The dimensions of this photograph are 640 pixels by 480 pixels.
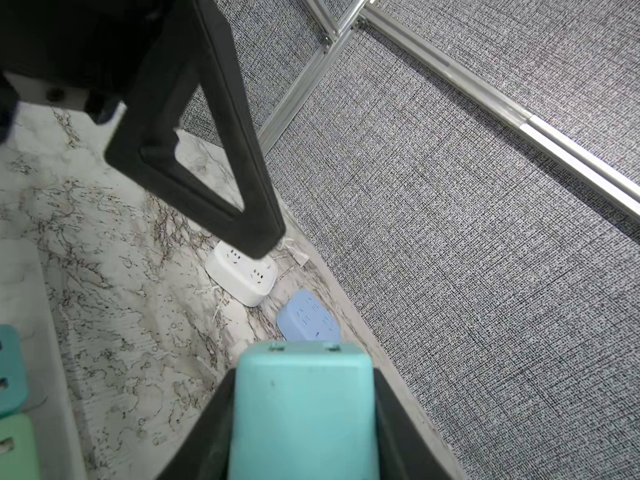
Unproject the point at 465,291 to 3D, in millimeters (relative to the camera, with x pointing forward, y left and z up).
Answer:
(572, -293, -96)

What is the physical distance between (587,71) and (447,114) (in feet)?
0.721

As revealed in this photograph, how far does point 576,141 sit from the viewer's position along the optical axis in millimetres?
492

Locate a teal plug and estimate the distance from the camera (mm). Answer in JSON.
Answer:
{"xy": [303, 414], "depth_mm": 75}

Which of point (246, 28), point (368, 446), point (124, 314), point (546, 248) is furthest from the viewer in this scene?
point (246, 28)

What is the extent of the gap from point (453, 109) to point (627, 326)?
45.6 centimetres

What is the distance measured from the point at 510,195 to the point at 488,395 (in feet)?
1.176

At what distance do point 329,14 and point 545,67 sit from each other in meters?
0.478

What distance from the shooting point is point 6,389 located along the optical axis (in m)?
0.118

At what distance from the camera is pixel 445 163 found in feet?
1.971

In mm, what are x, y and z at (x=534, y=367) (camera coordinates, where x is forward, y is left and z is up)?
(513, -380, -211)

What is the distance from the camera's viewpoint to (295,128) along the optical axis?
2.648ft

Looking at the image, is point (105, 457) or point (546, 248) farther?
point (546, 248)

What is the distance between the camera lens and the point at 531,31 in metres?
0.531

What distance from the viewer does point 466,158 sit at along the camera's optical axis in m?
0.580

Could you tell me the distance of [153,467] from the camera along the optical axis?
201 millimetres

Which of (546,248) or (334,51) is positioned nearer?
(546,248)

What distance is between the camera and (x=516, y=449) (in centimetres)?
51.6
